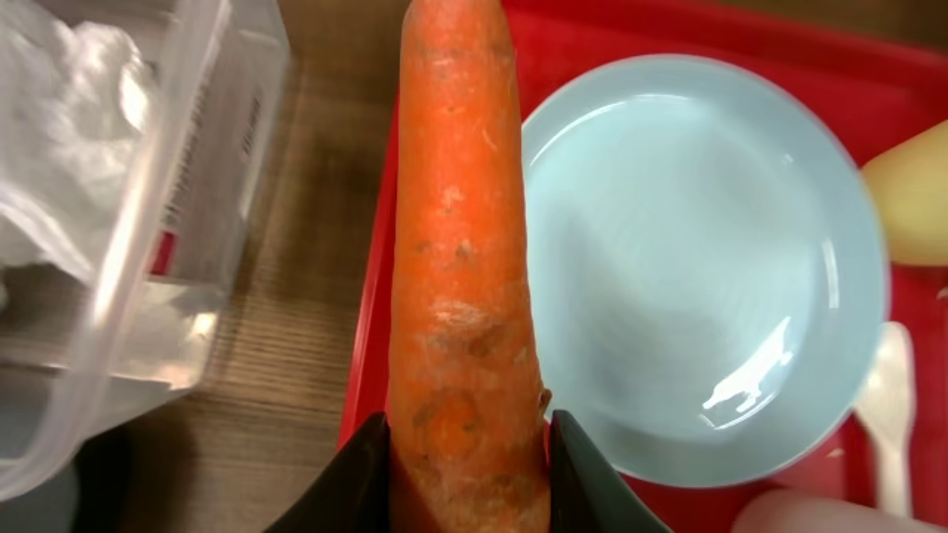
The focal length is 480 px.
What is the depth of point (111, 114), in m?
0.179
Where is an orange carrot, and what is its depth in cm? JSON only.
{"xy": [468, 483], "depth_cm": 7.6}
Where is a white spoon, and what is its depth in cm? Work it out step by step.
Position in the image: (886, 397)
Opposite edges: (859, 419), (913, 419)
Span in pixels = 913 - 859 = 54 px
Real span: about 2.5 cm
Depth = focal length * real span / span in pixels = 480 * 2.5 / 54 = 22.2 cm
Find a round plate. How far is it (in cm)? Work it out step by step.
Position in the image: (708, 276)
Opposite edges: (691, 57), (724, 482)
Span in pixels = sqrt((724 - 691)^2 + (482 - 57)^2) = 426 px
Real span: about 18.6 cm
Depth = focal length * real span / span in pixels = 480 * 18.6 / 426 = 21.0 cm
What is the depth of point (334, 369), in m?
0.203
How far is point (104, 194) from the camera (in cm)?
17.4
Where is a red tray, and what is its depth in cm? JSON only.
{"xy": [870, 83], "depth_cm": 24.8}
